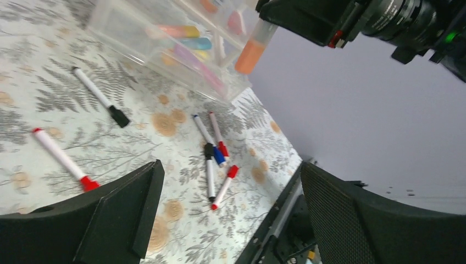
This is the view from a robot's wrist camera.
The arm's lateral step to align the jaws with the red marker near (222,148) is 2.0cm to the left.
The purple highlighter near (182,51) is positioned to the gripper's left.
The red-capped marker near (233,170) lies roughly 28.6cm from the fingertips.
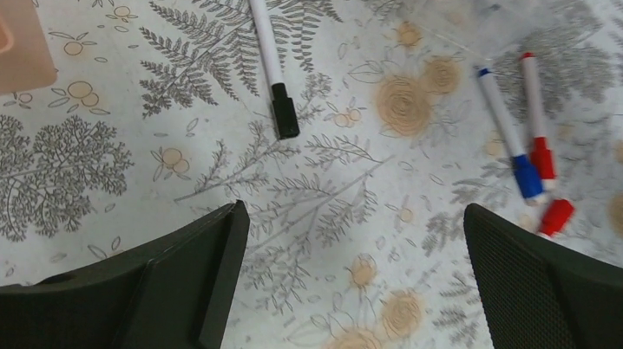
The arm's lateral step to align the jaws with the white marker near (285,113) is 4.3cm to the left.
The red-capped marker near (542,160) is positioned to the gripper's right.
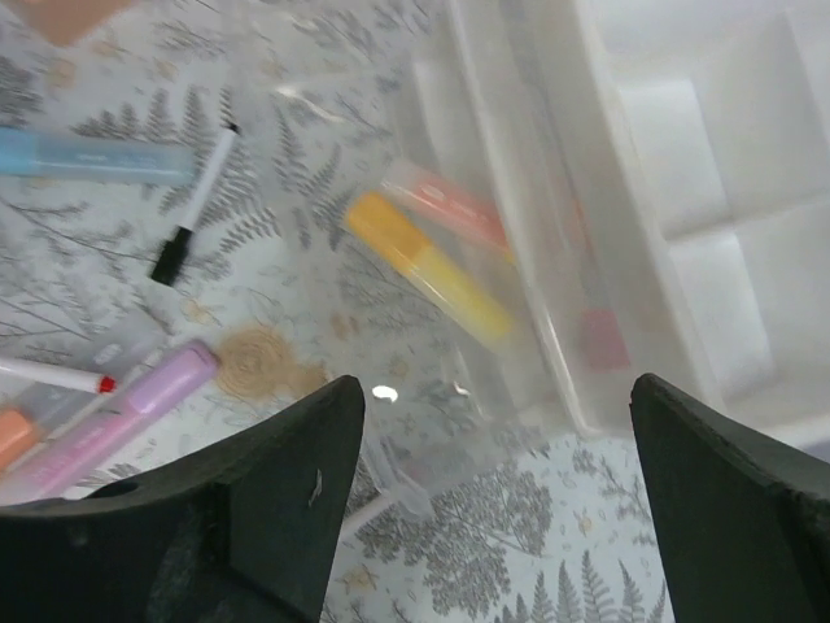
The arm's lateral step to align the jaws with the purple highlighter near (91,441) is 21.2cm to the left.
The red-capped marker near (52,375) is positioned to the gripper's left.
